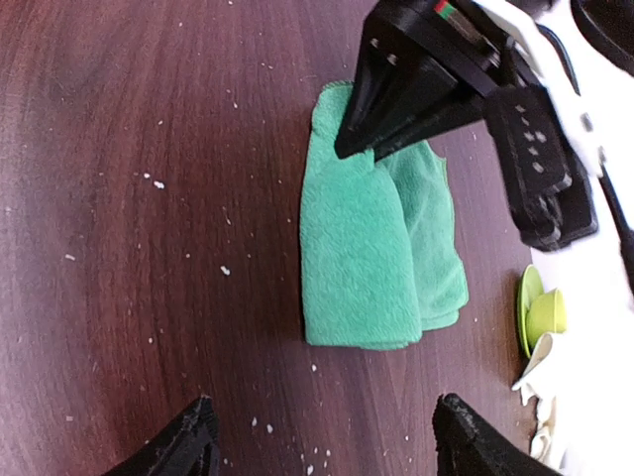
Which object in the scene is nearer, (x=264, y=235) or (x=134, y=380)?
(x=134, y=380)

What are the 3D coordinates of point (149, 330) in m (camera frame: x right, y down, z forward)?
(-0.072, 0.039, 0.123)

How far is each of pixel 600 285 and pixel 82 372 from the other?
0.634m

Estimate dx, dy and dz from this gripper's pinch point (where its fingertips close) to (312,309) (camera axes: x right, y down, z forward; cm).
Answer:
(-0.6, -2.0, 6.3)

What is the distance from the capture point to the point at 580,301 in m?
0.441

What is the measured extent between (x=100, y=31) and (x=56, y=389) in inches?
6.59

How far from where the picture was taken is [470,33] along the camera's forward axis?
0.104m

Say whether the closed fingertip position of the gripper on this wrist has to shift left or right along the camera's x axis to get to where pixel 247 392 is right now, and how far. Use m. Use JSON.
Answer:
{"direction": "left", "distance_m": 0.037}

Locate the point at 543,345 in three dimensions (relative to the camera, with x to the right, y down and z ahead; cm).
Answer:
(28.4, 14.0, 35.0)

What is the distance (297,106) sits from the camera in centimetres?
20.5

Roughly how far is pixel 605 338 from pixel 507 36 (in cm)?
55.3

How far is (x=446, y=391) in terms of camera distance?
255mm

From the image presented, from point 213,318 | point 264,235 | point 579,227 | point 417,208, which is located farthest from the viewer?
point 417,208

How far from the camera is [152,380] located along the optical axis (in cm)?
11.9

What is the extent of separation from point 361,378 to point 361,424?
0.031 meters

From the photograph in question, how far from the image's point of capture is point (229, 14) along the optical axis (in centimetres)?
18.1

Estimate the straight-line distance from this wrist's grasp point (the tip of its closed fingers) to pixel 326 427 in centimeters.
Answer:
9.5

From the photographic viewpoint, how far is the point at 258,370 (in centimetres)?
15.2

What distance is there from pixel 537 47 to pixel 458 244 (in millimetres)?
246

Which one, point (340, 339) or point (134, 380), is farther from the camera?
point (340, 339)

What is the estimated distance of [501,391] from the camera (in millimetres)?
338

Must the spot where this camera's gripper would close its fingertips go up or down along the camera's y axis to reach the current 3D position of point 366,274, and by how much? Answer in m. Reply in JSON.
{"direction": "up", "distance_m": 0.037}

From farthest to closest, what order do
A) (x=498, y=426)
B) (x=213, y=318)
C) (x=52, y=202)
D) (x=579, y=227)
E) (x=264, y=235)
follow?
(x=498, y=426) → (x=264, y=235) → (x=213, y=318) → (x=52, y=202) → (x=579, y=227)

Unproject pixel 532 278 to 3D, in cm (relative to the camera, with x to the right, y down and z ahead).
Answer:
(31.8, 6.3, 43.6)

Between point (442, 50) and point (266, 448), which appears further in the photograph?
point (266, 448)

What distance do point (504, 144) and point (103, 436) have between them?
0.178 m

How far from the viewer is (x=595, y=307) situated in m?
0.419
